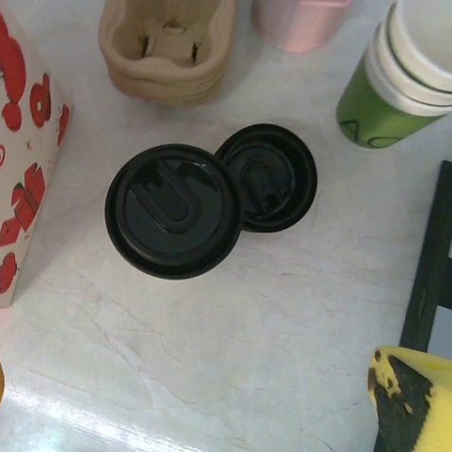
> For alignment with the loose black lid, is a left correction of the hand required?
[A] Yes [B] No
B
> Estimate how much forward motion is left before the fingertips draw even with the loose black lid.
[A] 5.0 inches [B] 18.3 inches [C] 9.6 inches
C
